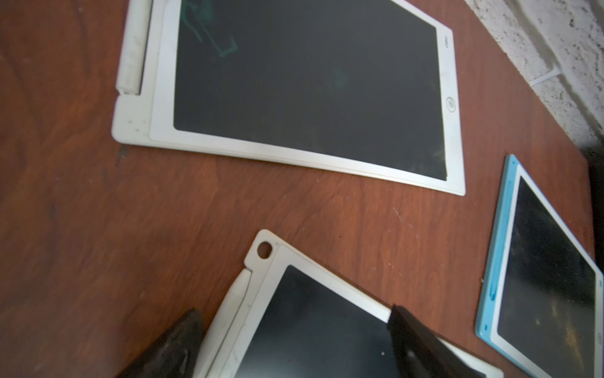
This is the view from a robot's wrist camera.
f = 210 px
closer one? the spot at 476,156 / the spot at 223,124
Answer:
Depth-wise, of the spot at 476,156 and the spot at 223,124, the nearer is the spot at 223,124.
Checking: how far is the spot at 180,336 from my camera right now (millimeters)?
Answer:
The distance from the camera to the spot at 180,336 comes out to 77 millimetres.
At what distance from the camera does the spot at 340,291 appear (millimeters)?
Answer:
From where the picture was taken, the spot at 340,291 is about 127 millimetres away.
